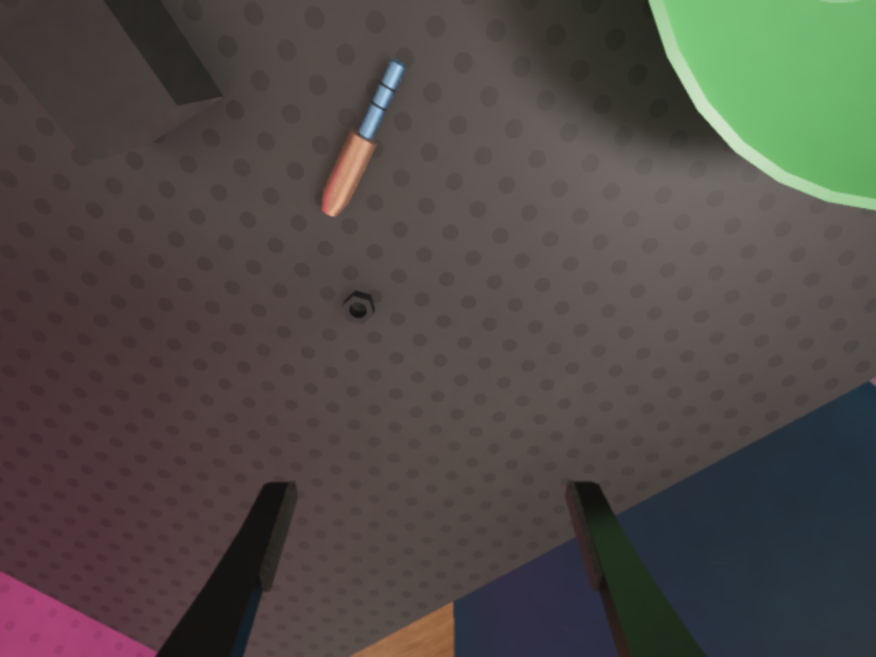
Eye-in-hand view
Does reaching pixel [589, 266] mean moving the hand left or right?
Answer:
right
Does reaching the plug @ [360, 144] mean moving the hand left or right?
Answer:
left
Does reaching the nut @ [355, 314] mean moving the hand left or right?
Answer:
left
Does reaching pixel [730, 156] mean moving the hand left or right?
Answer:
right
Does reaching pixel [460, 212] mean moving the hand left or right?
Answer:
right
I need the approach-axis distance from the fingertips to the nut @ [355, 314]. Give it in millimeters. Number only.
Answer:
119
